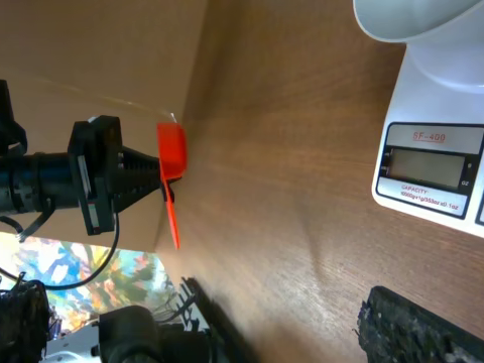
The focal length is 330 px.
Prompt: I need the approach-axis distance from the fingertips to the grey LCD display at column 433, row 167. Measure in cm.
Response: ~12.4 centimetres

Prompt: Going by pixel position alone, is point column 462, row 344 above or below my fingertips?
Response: below

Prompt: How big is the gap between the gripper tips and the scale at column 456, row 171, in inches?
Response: ~7.3 inches

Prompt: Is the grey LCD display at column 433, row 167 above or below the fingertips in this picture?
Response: above

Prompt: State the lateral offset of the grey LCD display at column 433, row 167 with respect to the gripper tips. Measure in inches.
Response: 5.6 inches to the right

